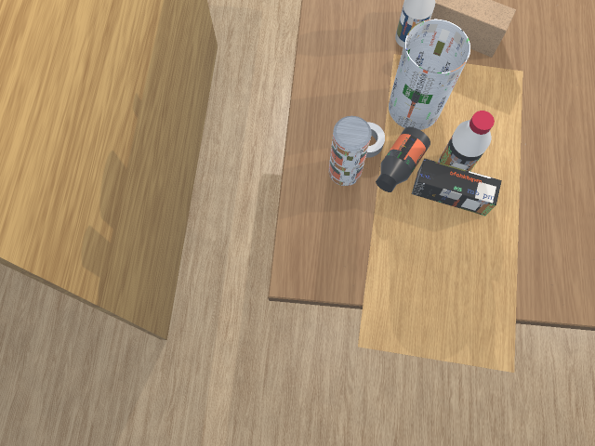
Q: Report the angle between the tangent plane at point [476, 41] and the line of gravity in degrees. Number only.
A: 0
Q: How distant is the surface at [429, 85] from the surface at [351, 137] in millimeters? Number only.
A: 141
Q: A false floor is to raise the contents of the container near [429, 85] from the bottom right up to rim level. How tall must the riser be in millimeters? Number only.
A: 159
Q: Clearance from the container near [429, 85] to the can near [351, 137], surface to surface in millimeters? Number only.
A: 98
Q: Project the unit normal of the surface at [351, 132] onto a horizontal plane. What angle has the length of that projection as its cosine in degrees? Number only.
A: 90
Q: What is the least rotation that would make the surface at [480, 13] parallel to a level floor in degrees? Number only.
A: 0
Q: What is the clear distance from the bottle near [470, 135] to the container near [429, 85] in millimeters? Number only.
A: 52
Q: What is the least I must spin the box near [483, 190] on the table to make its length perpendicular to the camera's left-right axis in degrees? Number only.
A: 71
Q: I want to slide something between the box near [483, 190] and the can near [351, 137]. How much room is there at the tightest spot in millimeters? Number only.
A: 85
